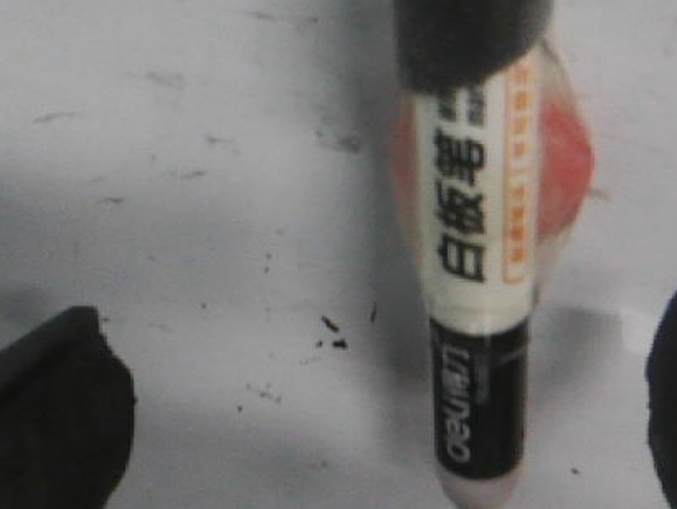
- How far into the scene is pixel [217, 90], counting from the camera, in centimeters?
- The depth is 12.7 centimeters.
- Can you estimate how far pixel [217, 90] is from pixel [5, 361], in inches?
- The distance is about 2.1 inches.
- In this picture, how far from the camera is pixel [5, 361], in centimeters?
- 9.3 centimeters or so.
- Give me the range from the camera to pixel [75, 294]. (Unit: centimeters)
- 15.4 centimeters.
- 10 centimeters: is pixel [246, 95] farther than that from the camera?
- Yes
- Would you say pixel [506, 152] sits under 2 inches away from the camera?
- No
